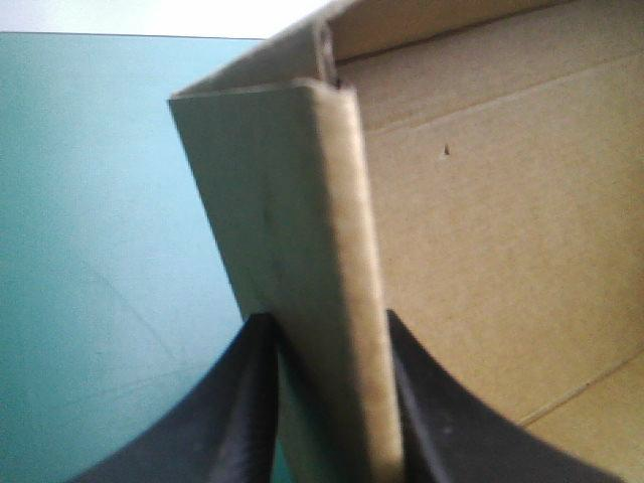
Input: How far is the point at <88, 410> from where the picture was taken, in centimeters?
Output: 32.2
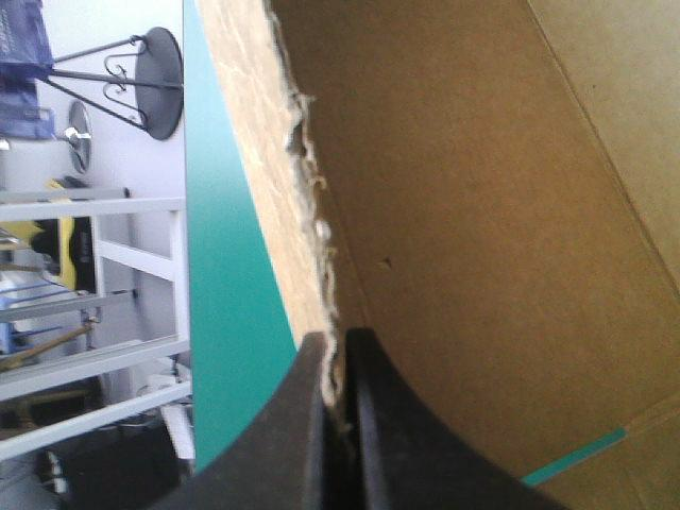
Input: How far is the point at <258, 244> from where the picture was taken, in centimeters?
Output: 50.5
